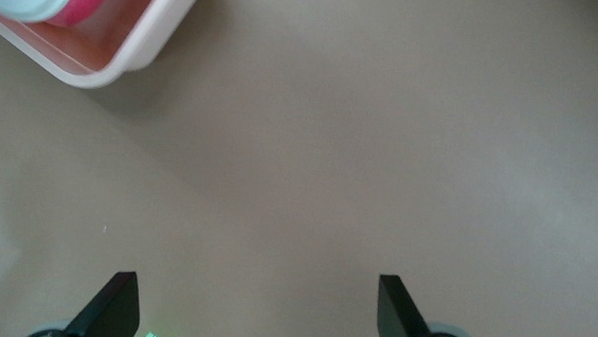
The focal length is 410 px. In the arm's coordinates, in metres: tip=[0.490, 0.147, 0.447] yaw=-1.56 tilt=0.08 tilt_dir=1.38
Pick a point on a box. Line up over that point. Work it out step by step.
Box: pixel (165, 7)
Where the gripper would land: (304, 146)
Offset right in the image ≈ -0.151 m
Offset up in the image ≈ 0.177 m
Image right, in the arm's axes = (cos(yaw), sin(yaw)) = (cos(-1.56), sin(-1.56)) = (0.011, -1.000)
Image up, in the arm's axes = (-sin(yaw), cos(yaw)) = (1.000, 0.011)
Move = offset right × image right + offset up × image up = -0.151 × (0.011, -1.000) + 0.177 × (1.000, 0.011) = (0.175, 0.153) m
Goal = tip + move = (0.490, 0.147) + (0.175, 0.153) = (0.665, 0.300) m
Length of the move = √(0.175² + 0.153²) = 0.232 m
Lined up before moving (within 0.02 m)? 0.232 ≥ 0.02, so no
